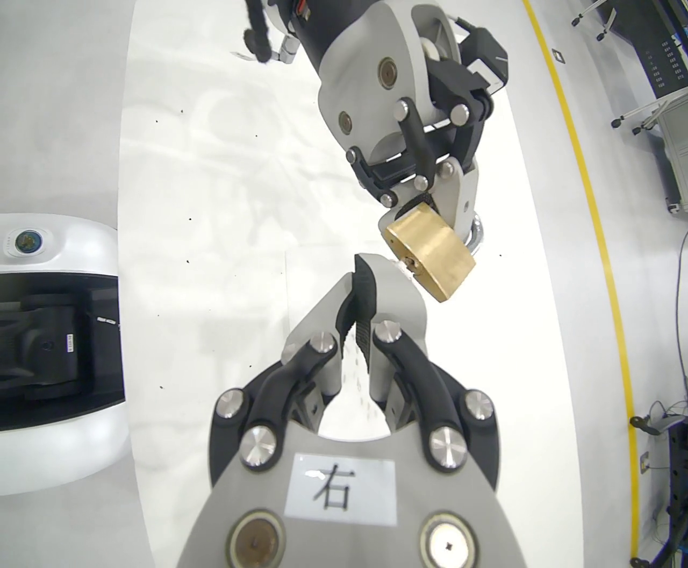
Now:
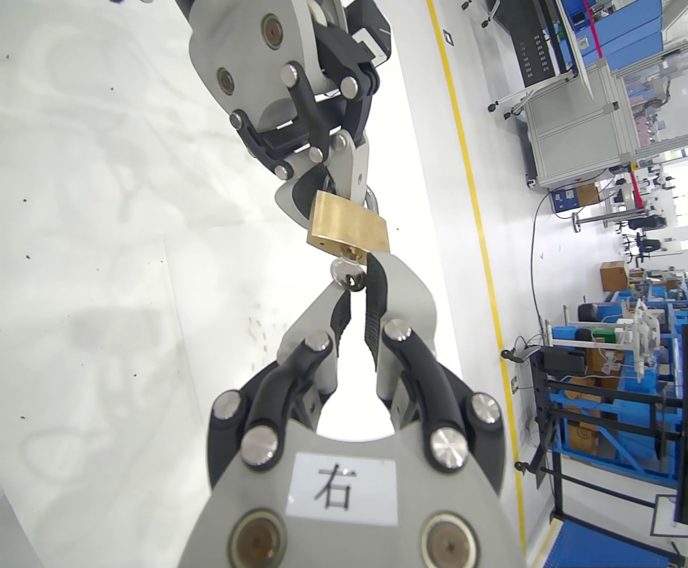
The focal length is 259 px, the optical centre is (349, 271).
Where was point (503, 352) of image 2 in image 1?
[633, 418]
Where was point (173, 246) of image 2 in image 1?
[291, 264]
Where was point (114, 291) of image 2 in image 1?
[244, 298]
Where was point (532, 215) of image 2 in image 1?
[677, 247]
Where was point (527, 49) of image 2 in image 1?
[654, 58]
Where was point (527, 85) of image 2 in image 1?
[658, 96]
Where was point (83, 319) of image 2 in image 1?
[219, 318]
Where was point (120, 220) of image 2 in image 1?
[254, 242]
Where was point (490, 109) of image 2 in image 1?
[614, 125]
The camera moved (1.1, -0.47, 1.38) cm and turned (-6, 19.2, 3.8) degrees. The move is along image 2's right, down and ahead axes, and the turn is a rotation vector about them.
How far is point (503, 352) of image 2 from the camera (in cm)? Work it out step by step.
In image 1: (633, 418)
Lens distortion: too large to triangulate
Depth ~ 207.2 cm
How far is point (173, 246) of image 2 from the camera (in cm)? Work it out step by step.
In image 1: (291, 264)
Lens distortion: too large to triangulate
Depth ~ 25.2 cm
